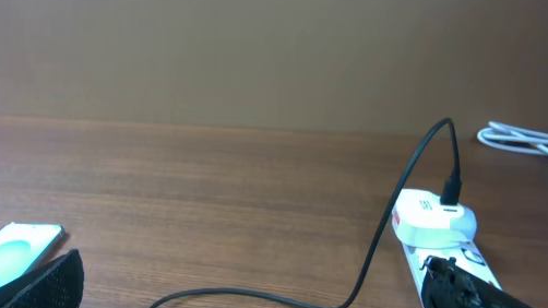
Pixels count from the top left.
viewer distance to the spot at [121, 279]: 12.8 inches
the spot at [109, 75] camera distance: 24.3 inches
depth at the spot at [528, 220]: 17.0 inches
